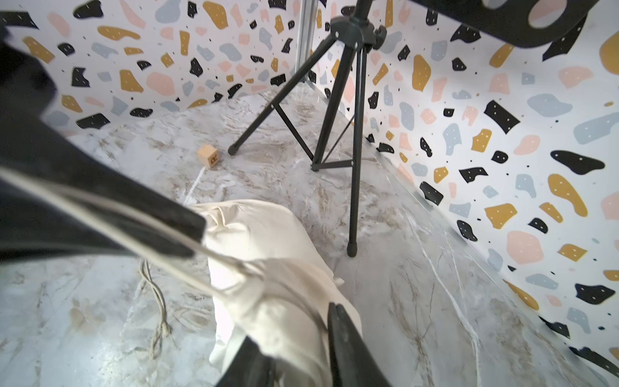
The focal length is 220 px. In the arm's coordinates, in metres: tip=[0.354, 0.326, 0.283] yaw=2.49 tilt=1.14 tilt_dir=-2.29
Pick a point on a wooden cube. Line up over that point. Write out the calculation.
Wooden cube: at (207, 152)
Going straight down, the gripper lands at: (278, 356)
Gap right in the image ~ -0.172 m
Gap up in the image ~ 0.310 m
Image right, in the arm's axes = (cos(yaw), sin(yaw)) = (cos(2.49), sin(2.49)) = (-0.795, 0.606)
Image up, in the arm's axes = (-sin(yaw), cos(yaw)) = (-0.606, -0.795)
Move = gap right * image right + gap up * image up = -0.172 * (-0.795, 0.606) + 0.310 * (-0.606, -0.795) = (-0.051, -0.351) m
Goal = tip + move = (0.354, 0.326) + (-0.051, -0.351) = (0.303, -0.025) m
Length of the move = sqrt((-0.051)**2 + (-0.351)**2) = 0.355 m
Lined up before the move (within 0.02 m)? 0.355 >= 0.02, so no
